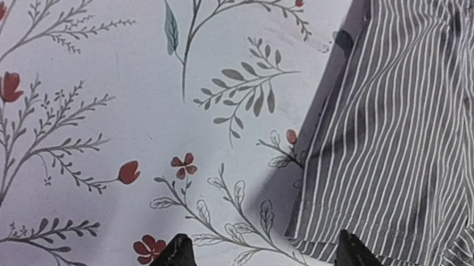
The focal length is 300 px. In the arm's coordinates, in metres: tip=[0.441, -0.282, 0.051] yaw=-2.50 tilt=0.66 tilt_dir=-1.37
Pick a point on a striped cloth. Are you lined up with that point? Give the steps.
Striped cloth: pixel (427, 163)
Spot straight below the gripper: (234, 214)
Error right in the image ≈ 0.133 m
Error up in the image ≈ 0.017 m
Image right, in the arm's axes = (cos(yaw), sin(yaw)) = (cos(-2.50), sin(-2.50)) = (-0.801, -0.598)
Image up, in the arm's axes = (-sin(yaw), cos(yaw)) = (0.598, -0.801)
Move = error right × image right + error up × image up = 0.133 × (-0.801, -0.598) + 0.017 × (0.598, -0.801) = (-0.096, -0.093) m
Target = tip + move = (0.441, -0.282) + (-0.096, -0.093) = (0.345, -0.375) m
Length of the move = √((-0.096)² + (-0.093)²) = 0.134 m
Lined up (within 0.02 m)? 0.134 ≥ 0.02, so no
